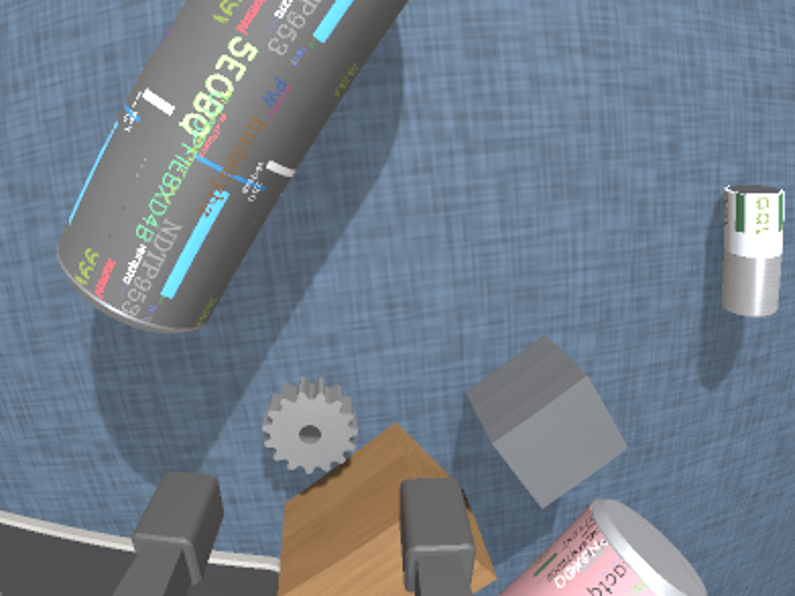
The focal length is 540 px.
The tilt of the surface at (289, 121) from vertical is 44°.
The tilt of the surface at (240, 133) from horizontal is 24°.
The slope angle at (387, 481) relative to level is 90°.
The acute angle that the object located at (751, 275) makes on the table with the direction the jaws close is 82°.
